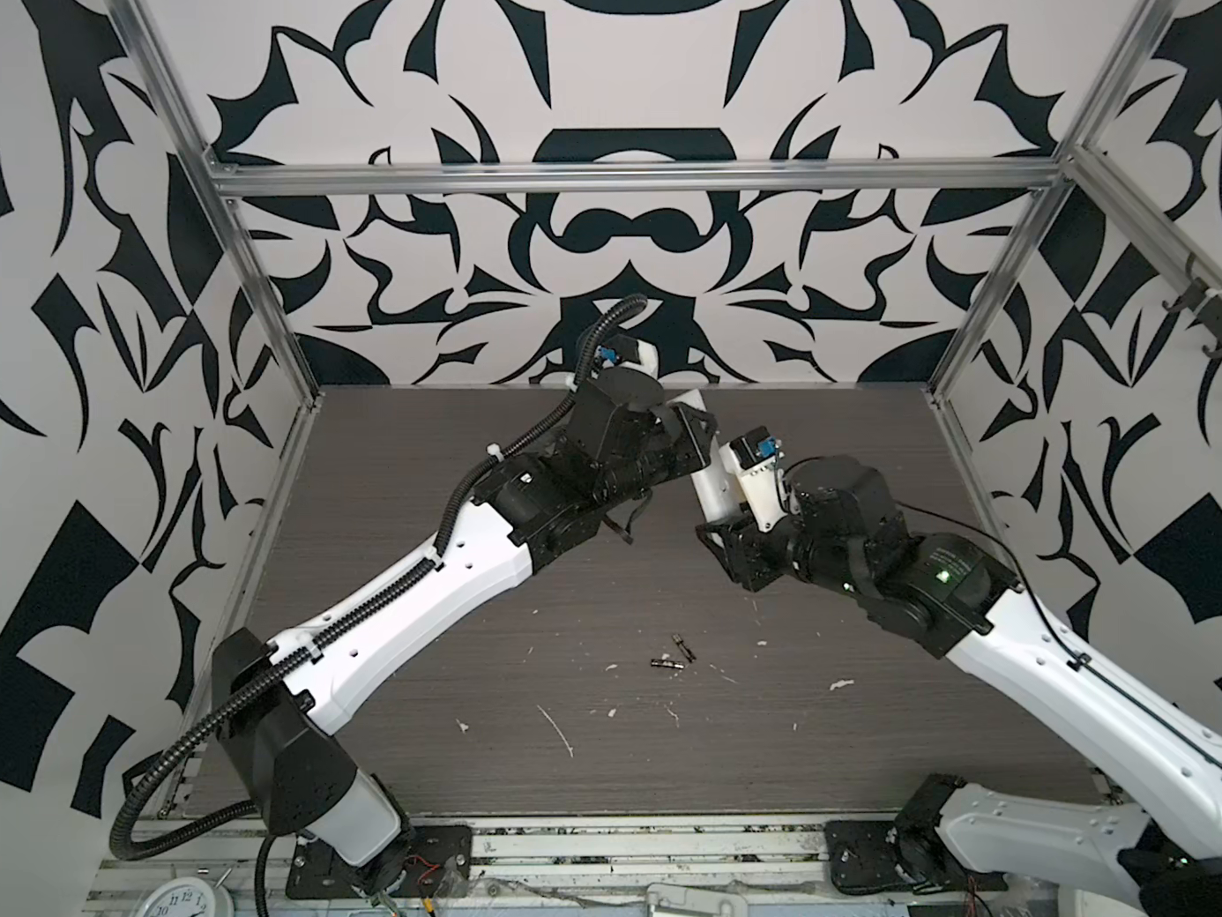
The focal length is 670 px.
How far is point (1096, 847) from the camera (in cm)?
49.6
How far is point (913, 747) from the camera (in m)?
0.84
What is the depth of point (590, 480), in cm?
52.8
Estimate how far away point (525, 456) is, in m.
0.53
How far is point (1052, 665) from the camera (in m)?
0.45
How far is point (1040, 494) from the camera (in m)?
1.00
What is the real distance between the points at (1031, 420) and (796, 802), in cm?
67.9
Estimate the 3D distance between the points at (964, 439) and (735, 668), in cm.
66.0
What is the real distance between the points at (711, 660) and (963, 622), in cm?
48.1
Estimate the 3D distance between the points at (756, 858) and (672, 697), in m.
0.20
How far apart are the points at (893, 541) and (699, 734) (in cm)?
44.0
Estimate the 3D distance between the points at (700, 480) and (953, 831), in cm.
40.1
